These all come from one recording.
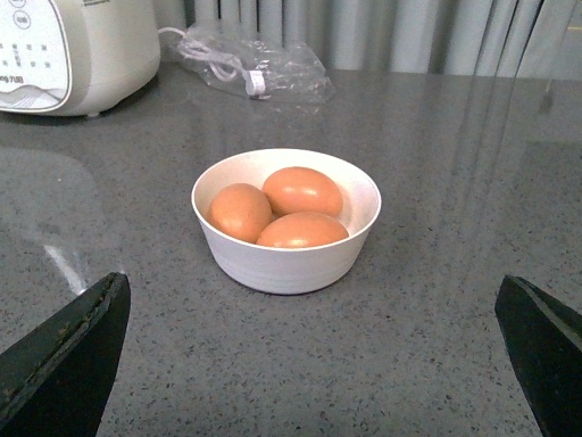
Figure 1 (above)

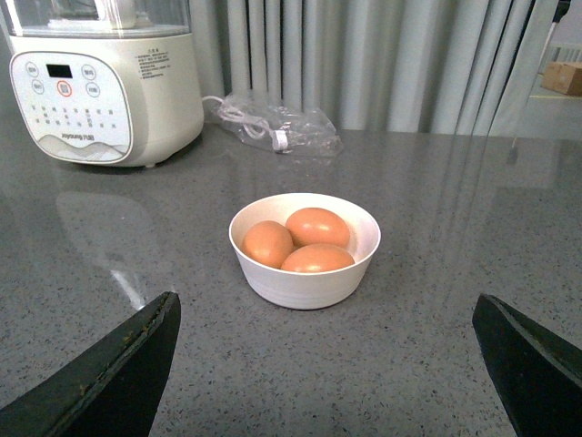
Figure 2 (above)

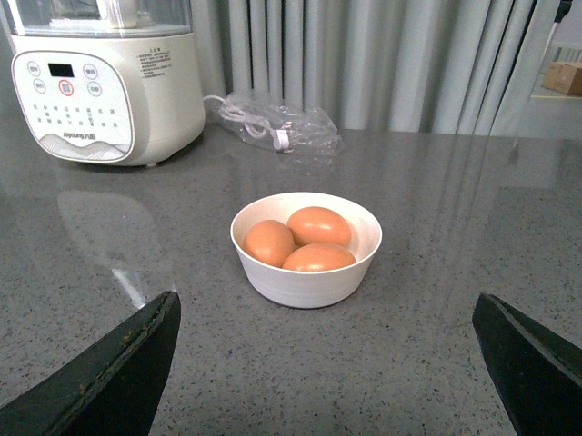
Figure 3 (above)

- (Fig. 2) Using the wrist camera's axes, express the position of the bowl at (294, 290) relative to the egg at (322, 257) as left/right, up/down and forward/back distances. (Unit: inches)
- Left 0.8 inches, down 0.9 inches, back 0.3 inches.
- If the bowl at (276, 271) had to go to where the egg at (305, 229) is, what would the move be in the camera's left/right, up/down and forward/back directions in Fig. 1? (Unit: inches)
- Right 0.6 inches, up 0.9 inches, forward 0.3 inches.
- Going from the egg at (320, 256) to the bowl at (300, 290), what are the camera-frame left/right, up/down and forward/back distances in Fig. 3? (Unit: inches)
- Left 0.6 inches, down 0.9 inches, back 0.2 inches.
